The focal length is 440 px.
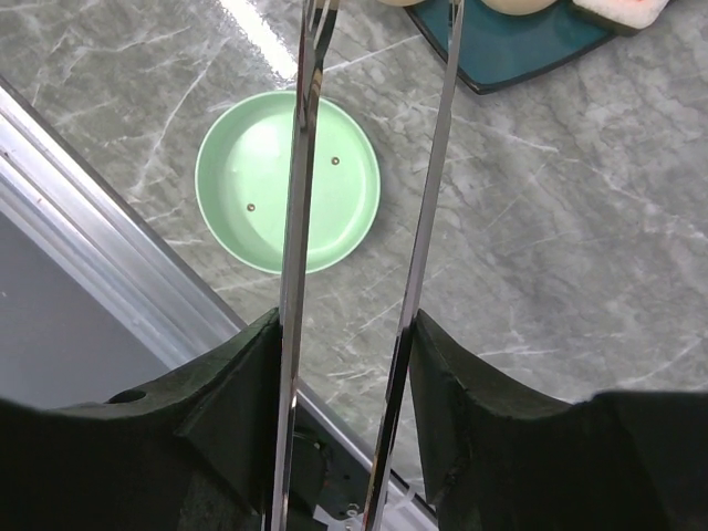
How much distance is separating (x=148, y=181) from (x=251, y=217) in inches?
3.67

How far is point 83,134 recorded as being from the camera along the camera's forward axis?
311 millimetres

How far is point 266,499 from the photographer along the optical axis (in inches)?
4.54

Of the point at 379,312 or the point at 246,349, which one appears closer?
the point at 246,349

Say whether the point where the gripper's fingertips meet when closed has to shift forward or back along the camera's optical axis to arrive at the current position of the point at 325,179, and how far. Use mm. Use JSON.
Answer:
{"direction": "forward", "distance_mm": 138}

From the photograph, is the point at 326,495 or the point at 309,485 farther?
the point at 326,495

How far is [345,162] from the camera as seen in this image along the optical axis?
0.929 feet

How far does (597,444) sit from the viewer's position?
1.33 inches

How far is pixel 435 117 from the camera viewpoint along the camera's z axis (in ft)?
0.877

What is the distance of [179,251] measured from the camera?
0.342 m

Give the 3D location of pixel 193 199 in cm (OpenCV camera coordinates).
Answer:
(-12.5, -4.7, 32.0)

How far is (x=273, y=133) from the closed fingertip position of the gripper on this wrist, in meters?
0.168

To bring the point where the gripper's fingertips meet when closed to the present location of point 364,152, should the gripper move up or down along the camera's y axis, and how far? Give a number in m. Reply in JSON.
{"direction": "up", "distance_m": 0.089}

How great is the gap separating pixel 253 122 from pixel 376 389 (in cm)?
23.5

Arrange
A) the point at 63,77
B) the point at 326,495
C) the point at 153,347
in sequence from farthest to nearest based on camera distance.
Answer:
1. the point at 326,495
2. the point at 153,347
3. the point at 63,77

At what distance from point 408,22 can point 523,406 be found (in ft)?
0.791

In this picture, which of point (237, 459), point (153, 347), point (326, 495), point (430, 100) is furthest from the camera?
point (326, 495)

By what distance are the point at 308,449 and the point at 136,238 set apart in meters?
0.228

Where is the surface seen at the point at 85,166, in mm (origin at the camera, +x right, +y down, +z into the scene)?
(-207, -72, 322)

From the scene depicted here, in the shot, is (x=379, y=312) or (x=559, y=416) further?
(x=379, y=312)

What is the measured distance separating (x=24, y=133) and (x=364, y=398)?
33.5 centimetres

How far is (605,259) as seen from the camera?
29.0 cm

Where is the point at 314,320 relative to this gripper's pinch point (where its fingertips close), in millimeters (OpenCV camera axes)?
(-33, 27, 201)

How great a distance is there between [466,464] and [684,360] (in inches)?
13.19

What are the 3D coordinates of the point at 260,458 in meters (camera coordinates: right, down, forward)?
(-0.026, 0.050, 0.110)

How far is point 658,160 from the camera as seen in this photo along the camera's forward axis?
0.259 m

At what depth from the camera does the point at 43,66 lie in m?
0.294
